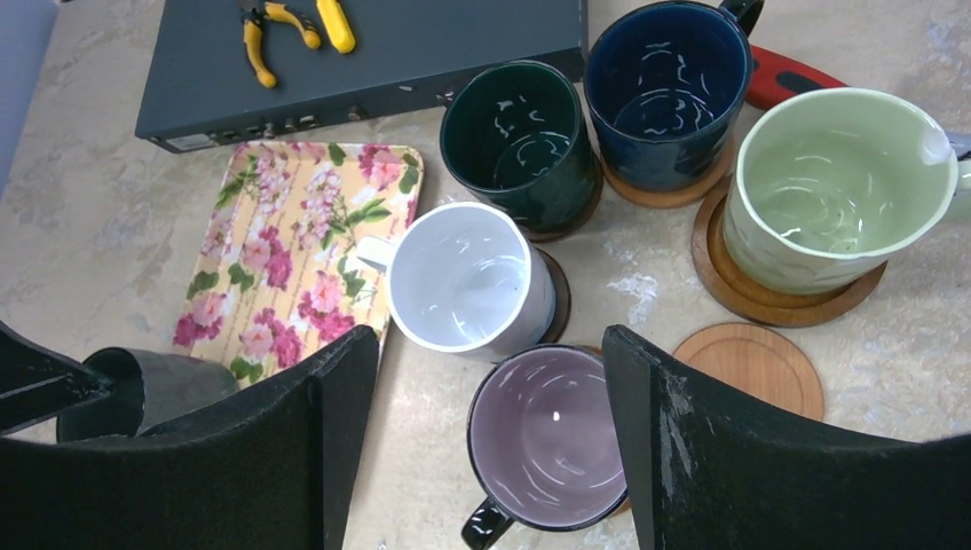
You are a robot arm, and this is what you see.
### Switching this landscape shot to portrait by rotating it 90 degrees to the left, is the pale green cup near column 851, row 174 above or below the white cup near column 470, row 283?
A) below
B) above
B) above

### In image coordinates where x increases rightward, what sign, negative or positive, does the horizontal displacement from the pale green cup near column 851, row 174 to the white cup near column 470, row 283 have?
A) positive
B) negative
B) negative

